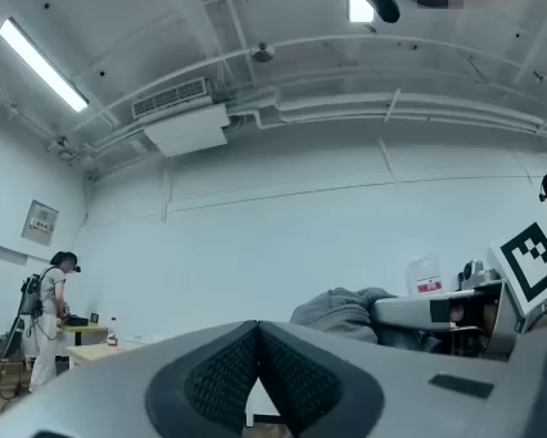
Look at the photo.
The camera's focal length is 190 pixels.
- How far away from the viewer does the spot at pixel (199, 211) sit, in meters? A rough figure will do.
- around 2.13 meters
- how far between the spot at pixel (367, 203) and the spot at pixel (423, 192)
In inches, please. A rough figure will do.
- around 27 inches
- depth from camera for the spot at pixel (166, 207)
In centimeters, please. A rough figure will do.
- around 222 centimeters
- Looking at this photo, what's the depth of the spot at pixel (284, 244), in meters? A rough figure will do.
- around 1.86 meters
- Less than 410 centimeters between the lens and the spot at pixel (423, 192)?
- yes
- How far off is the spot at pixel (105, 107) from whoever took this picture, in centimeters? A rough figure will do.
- around 154 centimeters
